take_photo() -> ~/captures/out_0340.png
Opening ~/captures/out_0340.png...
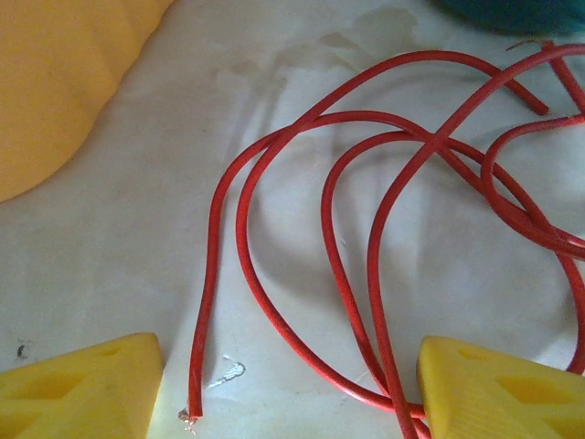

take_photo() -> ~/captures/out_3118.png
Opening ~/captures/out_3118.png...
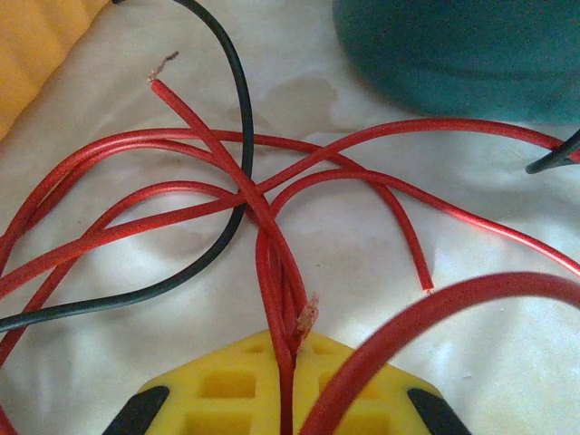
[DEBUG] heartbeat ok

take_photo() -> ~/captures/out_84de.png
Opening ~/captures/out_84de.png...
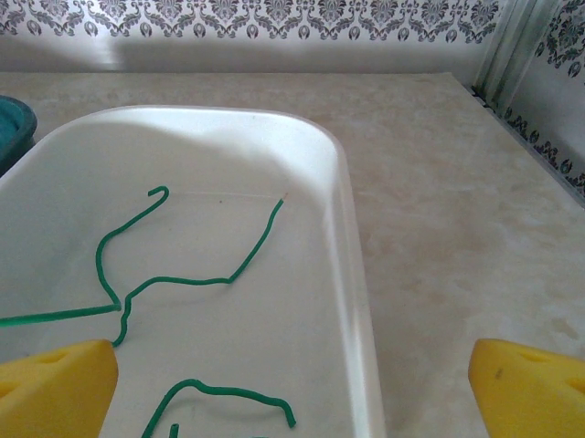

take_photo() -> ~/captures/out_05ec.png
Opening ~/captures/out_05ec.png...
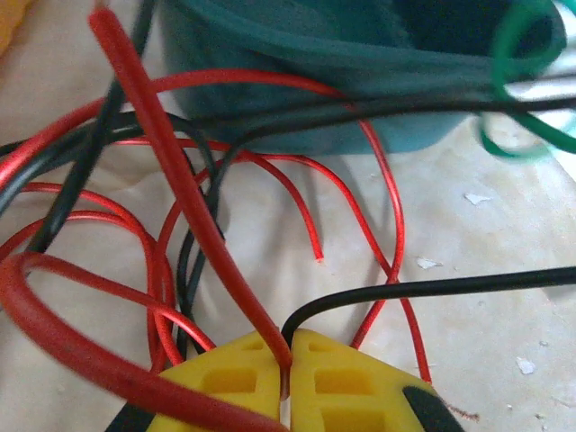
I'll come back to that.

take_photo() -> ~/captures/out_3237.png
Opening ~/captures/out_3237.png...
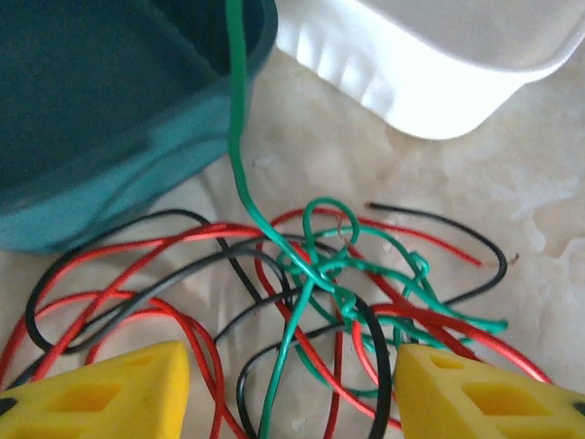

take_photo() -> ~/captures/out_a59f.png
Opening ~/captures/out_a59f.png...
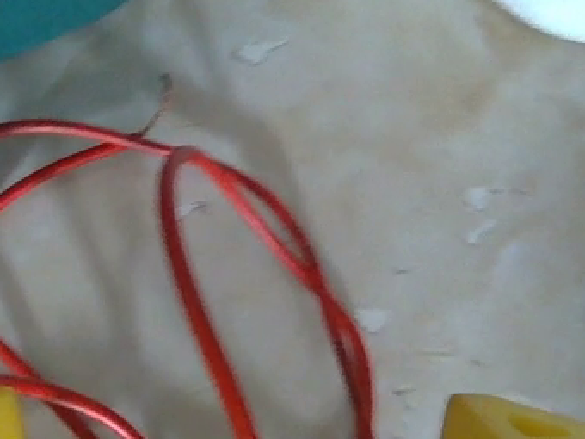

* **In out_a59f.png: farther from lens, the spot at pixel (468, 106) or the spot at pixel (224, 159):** the spot at pixel (468, 106)
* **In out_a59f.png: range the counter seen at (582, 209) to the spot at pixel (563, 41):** 5.6 centimetres
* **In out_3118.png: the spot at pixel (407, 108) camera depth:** 12.5 centimetres
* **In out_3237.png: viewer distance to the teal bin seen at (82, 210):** 13.9 centimetres
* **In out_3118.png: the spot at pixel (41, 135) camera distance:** 11.2 centimetres
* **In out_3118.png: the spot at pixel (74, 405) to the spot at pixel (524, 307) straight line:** 12.7 centimetres
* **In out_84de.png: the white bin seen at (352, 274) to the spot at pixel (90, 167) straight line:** 17.7 centimetres
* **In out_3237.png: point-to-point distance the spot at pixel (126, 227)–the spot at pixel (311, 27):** 13.8 centimetres
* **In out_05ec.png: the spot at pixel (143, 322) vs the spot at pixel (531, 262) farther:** the spot at pixel (531, 262)
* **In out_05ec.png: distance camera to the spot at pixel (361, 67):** 9.9 centimetres
